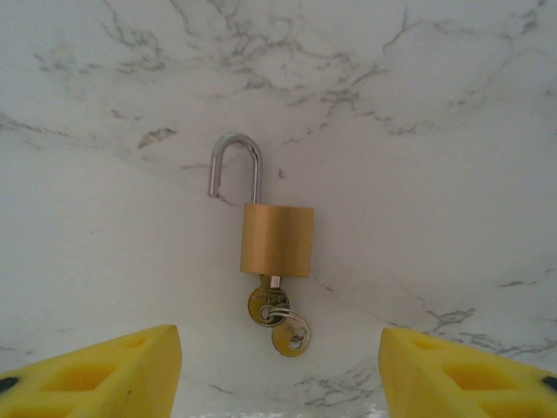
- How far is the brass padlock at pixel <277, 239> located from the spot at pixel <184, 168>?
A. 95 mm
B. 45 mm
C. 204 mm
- B
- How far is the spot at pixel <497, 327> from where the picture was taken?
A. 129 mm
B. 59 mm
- A
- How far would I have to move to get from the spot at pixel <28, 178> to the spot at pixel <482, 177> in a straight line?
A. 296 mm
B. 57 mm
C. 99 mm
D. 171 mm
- D
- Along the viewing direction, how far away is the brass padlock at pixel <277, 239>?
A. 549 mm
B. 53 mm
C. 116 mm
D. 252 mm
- C
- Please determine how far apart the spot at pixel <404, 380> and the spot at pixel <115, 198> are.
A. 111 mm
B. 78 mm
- A
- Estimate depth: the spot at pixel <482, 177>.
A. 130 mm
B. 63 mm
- A
